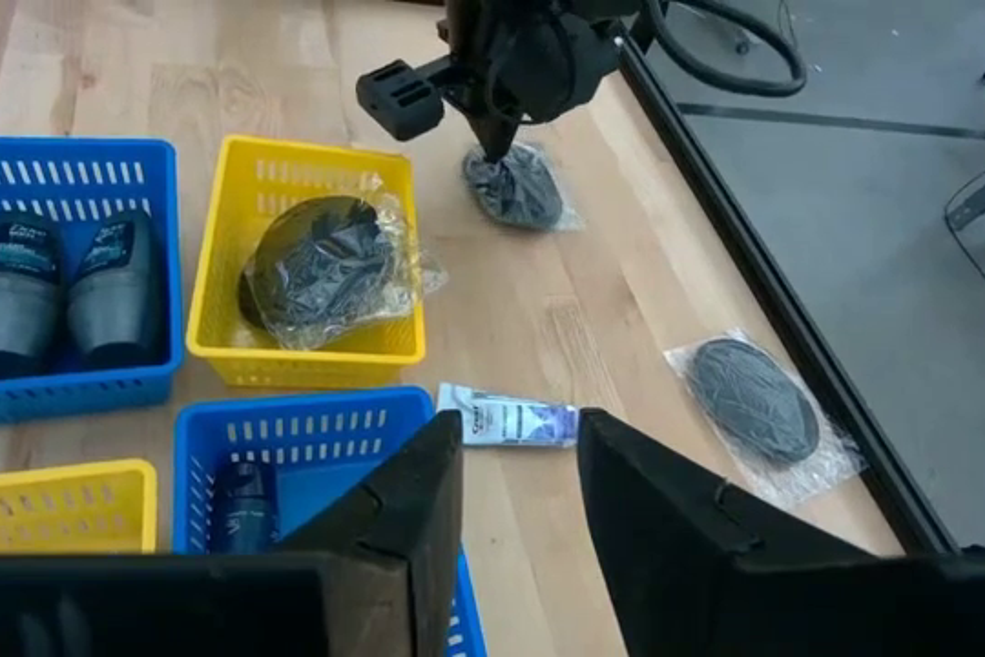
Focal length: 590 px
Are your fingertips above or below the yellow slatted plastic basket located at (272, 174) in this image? Below
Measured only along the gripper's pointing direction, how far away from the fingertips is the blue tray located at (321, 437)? 15.8 centimeters
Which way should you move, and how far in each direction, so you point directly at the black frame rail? Right by 27.4 centimeters and down by 17.9 centimeters
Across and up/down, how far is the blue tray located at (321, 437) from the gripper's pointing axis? Left by 7.9 centimeters and down by 9.4 centimeters
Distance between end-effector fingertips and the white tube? 23.2 centimeters
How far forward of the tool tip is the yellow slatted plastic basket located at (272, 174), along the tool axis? 28.1 centimeters
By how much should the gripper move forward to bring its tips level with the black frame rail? 22.0 centimeters
